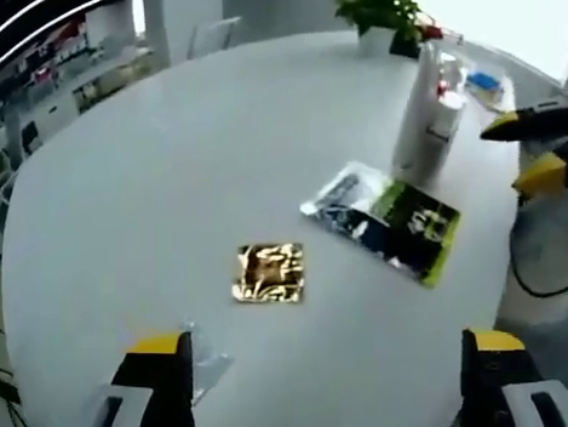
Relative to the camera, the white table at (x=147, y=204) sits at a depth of 30.8 cm.
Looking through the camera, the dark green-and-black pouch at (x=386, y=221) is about 26.0 cm away.
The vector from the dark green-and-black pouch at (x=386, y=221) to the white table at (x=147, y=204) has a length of 29.8 cm.
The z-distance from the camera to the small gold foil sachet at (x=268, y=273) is 23.2 cm.
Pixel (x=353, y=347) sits 17.9 cm from the camera.
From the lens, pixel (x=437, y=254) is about 22.8 cm away.
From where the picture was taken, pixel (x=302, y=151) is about 36.0 cm away.
